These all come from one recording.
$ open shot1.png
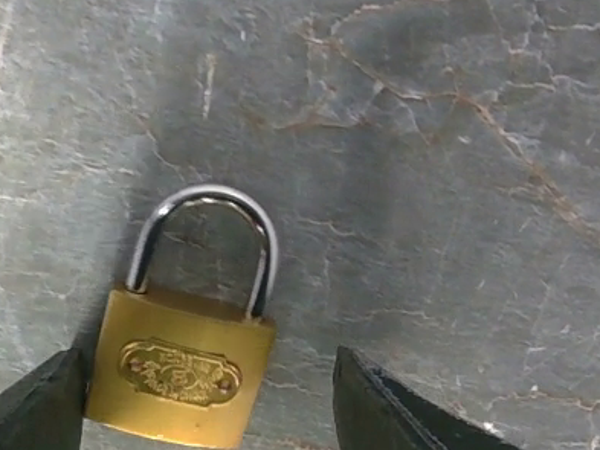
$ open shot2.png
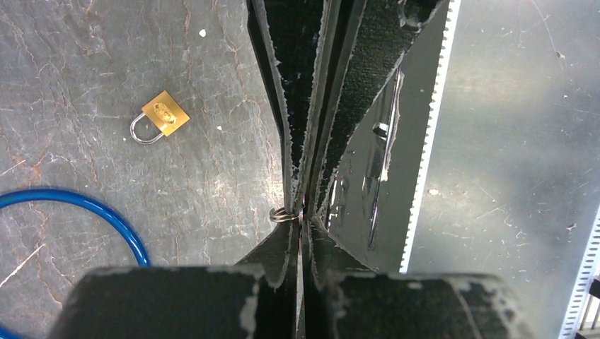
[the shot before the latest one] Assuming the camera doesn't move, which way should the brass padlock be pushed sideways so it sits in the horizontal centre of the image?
right
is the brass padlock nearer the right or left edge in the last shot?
left
